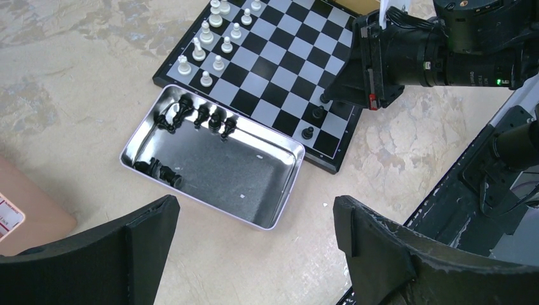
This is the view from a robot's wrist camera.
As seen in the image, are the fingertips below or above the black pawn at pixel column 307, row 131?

below

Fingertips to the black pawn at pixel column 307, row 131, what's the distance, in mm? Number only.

233

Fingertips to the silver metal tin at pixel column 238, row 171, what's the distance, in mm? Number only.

218

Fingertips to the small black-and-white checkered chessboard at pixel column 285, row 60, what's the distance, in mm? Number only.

311

